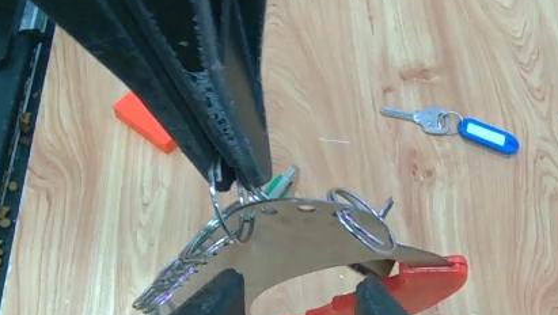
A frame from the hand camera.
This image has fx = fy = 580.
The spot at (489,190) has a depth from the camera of 416 mm.
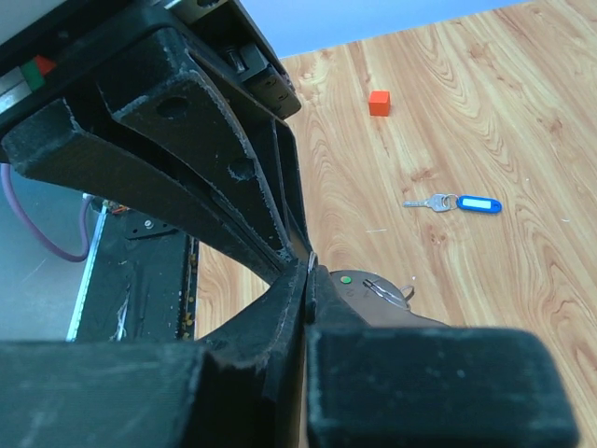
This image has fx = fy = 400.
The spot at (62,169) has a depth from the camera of 101 mm.
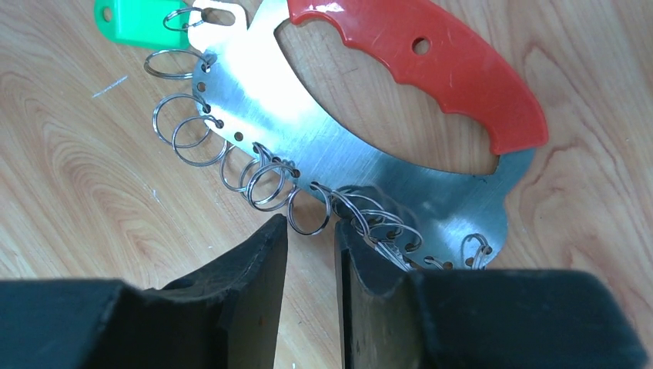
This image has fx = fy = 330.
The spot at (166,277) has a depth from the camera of 180 mm.
